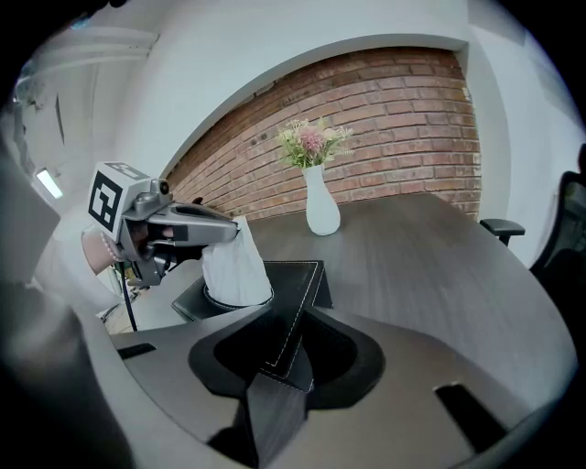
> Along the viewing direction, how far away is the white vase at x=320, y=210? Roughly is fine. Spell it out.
three hundred ninety-three millimetres
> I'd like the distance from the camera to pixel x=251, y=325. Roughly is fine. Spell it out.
seventy-eight millimetres
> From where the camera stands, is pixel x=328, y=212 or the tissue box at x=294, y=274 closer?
the tissue box at x=294, y=274
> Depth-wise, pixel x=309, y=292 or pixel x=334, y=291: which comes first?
pixel x=309, y=292
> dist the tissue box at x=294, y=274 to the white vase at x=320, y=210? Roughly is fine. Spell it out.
two hundred seventy-seven millimetres
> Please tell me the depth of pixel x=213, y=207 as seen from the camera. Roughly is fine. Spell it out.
one thousand seventeen millimetres
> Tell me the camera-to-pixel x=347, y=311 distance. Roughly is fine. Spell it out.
one hundred ninety millimetres
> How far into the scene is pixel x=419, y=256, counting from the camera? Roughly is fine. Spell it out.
two hundred eighteen millimetres
